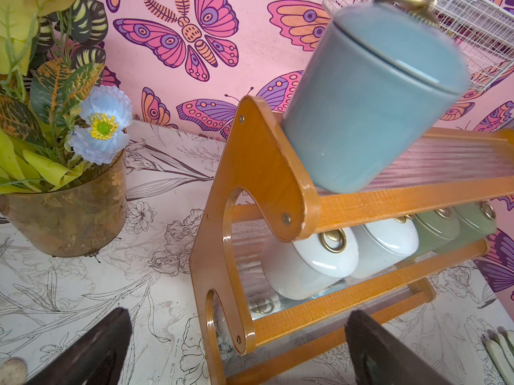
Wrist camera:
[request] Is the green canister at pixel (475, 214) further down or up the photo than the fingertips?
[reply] up
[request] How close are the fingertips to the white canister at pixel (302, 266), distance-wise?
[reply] 11.6 cm
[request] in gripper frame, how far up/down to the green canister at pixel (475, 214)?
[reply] down by 7.4 cm
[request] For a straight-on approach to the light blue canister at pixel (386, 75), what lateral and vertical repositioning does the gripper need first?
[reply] right by 6.4 cm, up by 8.8 cm
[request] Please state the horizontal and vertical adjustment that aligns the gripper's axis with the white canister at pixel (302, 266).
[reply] right by 5.5 cm, down by 5.4 cm
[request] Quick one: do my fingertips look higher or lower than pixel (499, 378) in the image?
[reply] higher
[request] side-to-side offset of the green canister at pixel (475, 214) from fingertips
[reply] right by 32.6 cm
